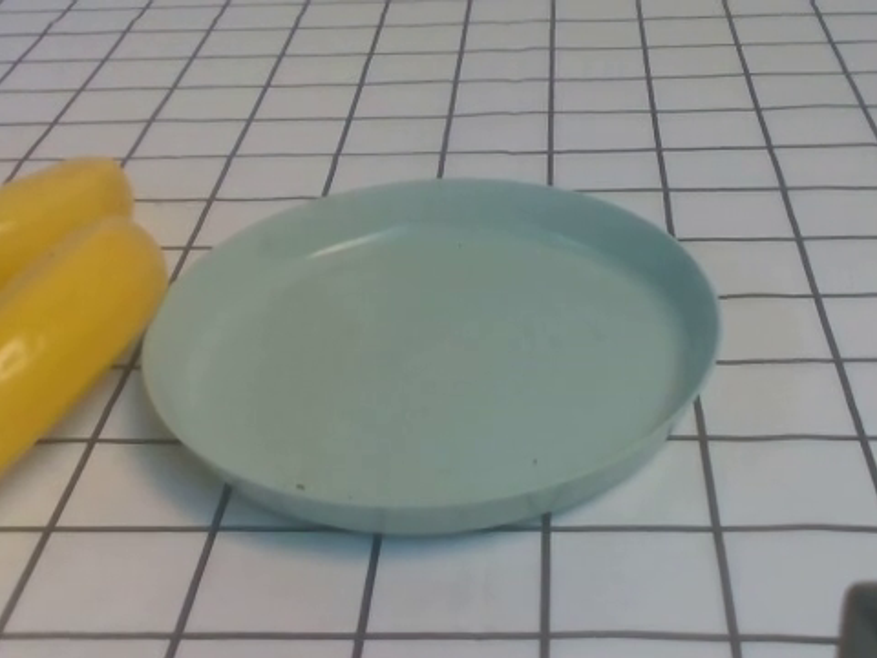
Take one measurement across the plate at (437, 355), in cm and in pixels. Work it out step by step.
Actual size: about 18.8 cm
Edges: (143, 357), (713, 357)
Size in pixels = 713 - 143 = 570 px
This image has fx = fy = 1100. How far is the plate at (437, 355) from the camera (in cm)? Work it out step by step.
Depth = focal length * actual size / size in pixels = 1100 * 18.8 / 570 = 36.3 cm
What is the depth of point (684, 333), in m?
0.39
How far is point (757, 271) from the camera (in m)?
0.43
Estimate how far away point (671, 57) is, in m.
0.59
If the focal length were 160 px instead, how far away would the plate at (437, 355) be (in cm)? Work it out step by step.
Depth = focal length * actual size / size in pixels = 160 * 18.8 / 570 = 5.3 cm
